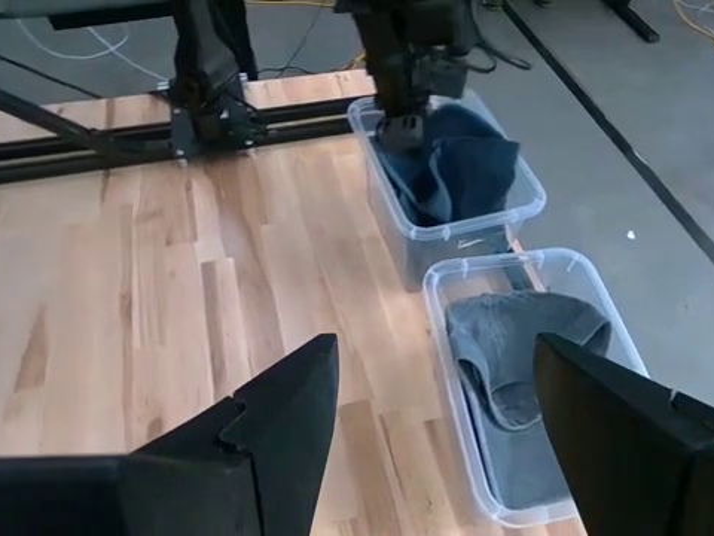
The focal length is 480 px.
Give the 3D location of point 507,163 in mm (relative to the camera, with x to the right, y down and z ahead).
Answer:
(186, -129, 580)

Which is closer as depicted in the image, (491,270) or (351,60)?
(491,270)

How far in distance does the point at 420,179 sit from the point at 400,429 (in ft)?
0.988

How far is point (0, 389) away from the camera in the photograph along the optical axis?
0.580 meters

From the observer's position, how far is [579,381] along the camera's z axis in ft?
0.266

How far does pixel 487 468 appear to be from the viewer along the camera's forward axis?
0.400m

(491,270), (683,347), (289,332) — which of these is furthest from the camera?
(683,347)

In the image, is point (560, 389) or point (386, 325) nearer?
point (560, 389)

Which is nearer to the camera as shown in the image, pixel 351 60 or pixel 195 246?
pixel 195 246

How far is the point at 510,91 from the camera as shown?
7.954ft

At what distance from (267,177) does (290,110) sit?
156 mm

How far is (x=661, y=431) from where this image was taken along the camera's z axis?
6.1 centimetres

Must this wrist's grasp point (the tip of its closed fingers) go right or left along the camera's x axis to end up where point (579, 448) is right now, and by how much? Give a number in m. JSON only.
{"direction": "right", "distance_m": 0.019}

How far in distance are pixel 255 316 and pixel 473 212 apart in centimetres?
31.5

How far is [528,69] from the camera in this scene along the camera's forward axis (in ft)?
8.391

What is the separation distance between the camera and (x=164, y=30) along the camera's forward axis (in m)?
2.753

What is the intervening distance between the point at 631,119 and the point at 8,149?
250.3 cm

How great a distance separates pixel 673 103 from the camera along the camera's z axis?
2.386 m

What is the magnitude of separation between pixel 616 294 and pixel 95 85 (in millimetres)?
2531

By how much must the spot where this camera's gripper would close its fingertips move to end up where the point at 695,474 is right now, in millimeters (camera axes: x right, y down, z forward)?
(21, 6, -53)

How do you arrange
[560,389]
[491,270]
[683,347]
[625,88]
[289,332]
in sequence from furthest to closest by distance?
[625,88] > [683,347] > [289,332] > [491,270] > [560,389]

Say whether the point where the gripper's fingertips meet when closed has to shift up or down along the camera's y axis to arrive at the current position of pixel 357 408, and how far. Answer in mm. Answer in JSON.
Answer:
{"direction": "down", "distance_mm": 145}

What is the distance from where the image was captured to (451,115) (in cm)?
64.7

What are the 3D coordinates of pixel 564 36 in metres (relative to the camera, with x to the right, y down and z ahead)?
(1.239, -1.382, 2.767)

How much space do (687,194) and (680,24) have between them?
5.356 ft

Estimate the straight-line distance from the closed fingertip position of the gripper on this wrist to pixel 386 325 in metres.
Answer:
0.522

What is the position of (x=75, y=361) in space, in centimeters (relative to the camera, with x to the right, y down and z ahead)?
(-33.4, 11.1, 60.1)
